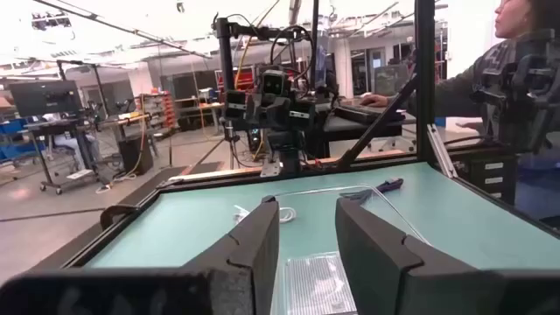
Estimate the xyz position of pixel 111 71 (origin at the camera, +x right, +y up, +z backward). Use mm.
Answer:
(-2555, 1328, -4197)

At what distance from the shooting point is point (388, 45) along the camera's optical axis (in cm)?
399.6

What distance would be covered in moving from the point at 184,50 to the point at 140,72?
764 millimetres

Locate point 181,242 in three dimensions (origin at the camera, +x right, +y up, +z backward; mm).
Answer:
(-163, -133, -455)

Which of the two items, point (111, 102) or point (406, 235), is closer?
point (406, 235)

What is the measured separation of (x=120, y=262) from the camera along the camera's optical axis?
1.408 feet

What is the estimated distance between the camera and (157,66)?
14.242 feet

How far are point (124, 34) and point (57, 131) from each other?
164.4cm

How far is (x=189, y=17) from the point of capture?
4060 mm

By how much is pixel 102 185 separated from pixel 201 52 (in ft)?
7.737

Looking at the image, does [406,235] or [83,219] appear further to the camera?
[83,219]

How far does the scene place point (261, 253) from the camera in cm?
6.7

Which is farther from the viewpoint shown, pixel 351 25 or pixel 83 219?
pixel 351 25

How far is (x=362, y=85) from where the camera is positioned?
13.411 feet

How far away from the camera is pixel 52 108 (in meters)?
3.413

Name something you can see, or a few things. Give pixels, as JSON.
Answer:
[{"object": "person", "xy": [465, 94]}]

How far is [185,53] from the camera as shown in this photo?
429.8 centimetres

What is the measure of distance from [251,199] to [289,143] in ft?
0.712
